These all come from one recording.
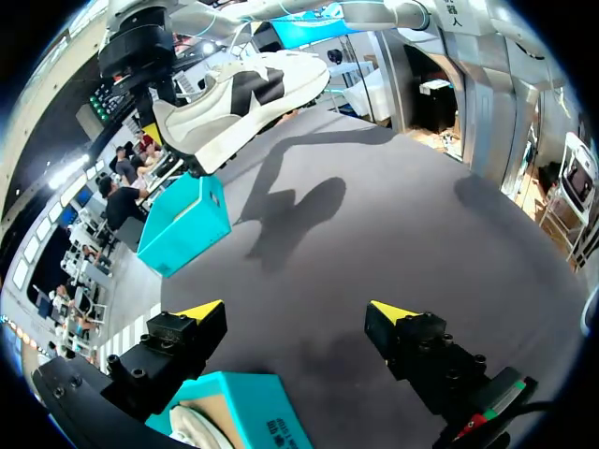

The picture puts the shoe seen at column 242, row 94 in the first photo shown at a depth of 19 cm.
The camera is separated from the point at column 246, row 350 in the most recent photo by 32 cm.
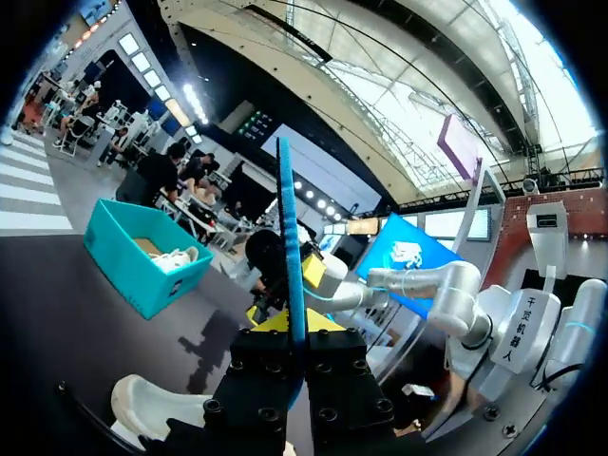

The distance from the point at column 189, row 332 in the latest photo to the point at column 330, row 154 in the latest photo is 697 cm.
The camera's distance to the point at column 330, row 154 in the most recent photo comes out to 658 cm.
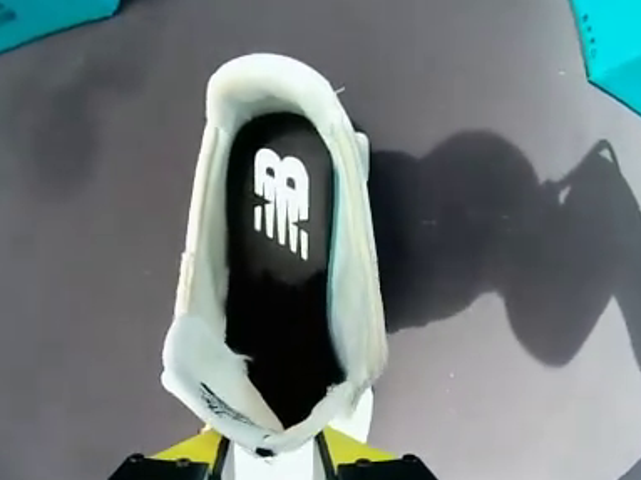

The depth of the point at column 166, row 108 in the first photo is 16 cm.
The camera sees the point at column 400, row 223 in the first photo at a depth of 37 cm.
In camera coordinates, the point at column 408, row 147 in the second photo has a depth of 479 cm.
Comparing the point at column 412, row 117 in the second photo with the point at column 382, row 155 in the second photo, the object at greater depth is the point at column 382, row 155 in the second photo.
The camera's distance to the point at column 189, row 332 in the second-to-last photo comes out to 41 cm.
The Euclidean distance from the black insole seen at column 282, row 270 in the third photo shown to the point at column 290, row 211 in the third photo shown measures 3 cm.
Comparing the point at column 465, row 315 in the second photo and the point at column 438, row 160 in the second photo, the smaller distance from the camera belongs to the point at column 465, row 315 in the second photo.
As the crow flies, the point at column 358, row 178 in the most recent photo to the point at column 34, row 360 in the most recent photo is 32 cm.
